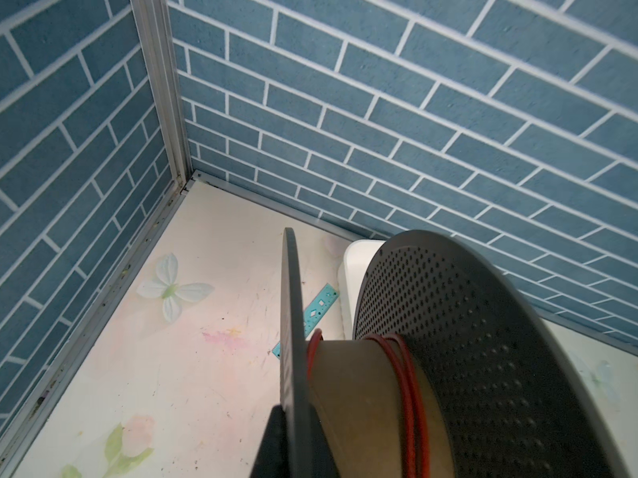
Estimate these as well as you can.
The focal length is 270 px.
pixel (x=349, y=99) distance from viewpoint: 40.5 cm
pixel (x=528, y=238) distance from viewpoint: 52.0 cm
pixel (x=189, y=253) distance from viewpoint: 45.9 cm
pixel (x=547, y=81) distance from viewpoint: 34.6 cm
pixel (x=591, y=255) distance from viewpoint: 51.8 cm
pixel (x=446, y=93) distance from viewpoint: 37.5 cm
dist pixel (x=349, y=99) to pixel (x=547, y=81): 22.2 cm
